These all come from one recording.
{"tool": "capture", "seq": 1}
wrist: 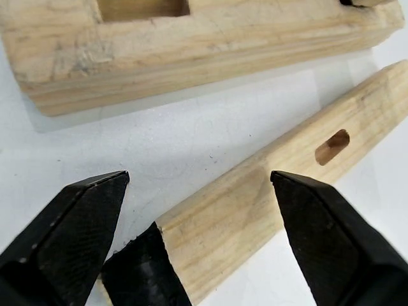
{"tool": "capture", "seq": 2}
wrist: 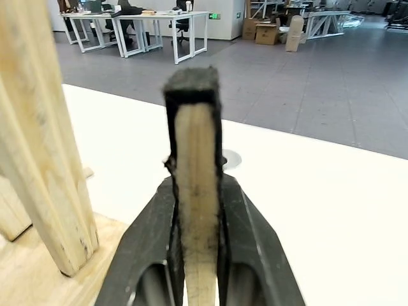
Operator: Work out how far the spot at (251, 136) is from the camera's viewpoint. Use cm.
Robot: 40.4cm
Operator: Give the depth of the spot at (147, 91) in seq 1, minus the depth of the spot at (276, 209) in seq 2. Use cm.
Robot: -16.5cm
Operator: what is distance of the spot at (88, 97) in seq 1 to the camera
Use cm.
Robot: 8.7cm
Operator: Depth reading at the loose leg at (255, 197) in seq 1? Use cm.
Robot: 9.8cm
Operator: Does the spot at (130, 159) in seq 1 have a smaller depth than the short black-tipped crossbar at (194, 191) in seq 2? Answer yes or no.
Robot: no
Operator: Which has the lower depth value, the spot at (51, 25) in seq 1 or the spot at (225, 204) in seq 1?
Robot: the spot at (51, 25) in seq 1
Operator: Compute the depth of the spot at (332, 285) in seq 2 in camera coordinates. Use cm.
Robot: 19.6cm
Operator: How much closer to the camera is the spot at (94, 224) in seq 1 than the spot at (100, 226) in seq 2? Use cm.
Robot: 16.5cm
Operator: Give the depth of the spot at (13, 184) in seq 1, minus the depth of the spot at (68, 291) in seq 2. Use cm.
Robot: -10.1cm
